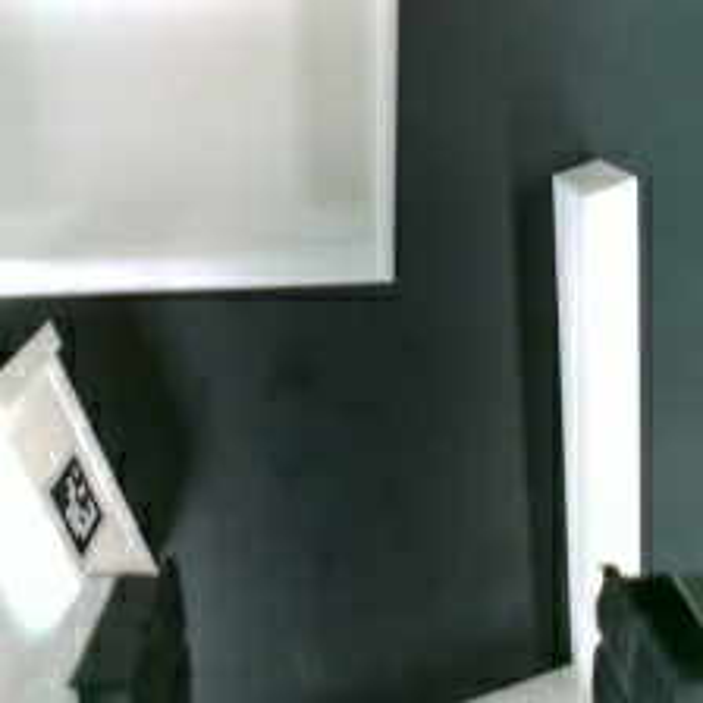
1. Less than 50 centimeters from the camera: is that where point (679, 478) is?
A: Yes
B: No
A
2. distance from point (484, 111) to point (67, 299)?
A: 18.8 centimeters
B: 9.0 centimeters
A
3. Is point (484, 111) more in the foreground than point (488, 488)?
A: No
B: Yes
B
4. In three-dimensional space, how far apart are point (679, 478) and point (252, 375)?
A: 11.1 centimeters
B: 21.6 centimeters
B
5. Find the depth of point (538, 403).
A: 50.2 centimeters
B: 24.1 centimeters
B
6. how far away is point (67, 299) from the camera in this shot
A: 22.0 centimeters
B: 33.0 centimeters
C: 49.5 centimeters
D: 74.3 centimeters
A
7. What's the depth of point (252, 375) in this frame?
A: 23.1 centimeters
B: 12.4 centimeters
A
